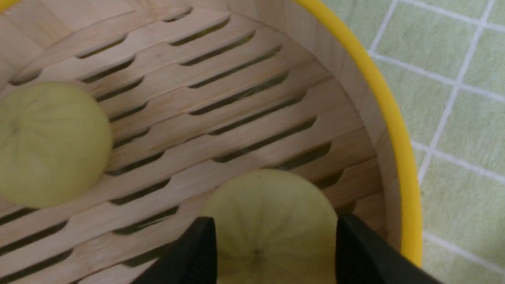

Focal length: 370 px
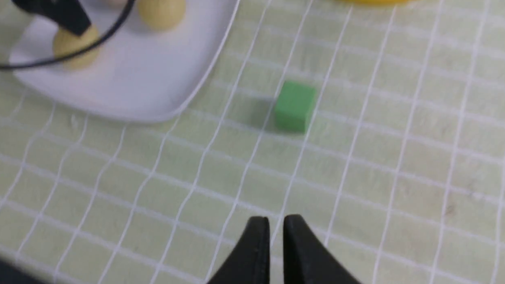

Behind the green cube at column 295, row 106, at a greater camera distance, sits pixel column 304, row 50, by 0.064 m.
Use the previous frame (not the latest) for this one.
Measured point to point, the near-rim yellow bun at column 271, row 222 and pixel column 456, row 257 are 0.107 m apart.
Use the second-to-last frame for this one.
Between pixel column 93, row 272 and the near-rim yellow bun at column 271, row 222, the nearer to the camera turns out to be the near-rim yellow bun at column 271, row 222.
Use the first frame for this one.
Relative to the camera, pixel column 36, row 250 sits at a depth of 0.174 m.
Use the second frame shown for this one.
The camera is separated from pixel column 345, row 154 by 0.380 m.
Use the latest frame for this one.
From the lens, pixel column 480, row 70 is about 0.397 m away.
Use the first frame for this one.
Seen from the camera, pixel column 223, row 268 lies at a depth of 0.120 m.
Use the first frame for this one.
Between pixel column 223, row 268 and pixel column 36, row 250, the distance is 0.106 m.
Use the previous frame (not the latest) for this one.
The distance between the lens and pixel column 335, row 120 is 0.174 m.
